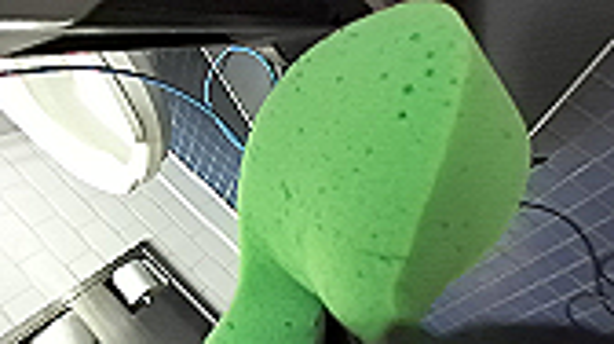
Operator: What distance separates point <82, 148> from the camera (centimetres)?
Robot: That's 70.8 centimetres.
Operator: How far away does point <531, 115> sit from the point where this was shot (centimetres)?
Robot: Around 33.7 centimetres.
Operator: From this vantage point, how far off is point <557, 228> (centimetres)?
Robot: Around 63.2 centimetres.
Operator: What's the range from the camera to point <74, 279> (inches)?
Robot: Looks like 35.0 inches.
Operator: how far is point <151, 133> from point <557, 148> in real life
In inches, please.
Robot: Estimated: 28.9 inches.
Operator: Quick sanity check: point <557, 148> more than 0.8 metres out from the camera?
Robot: No
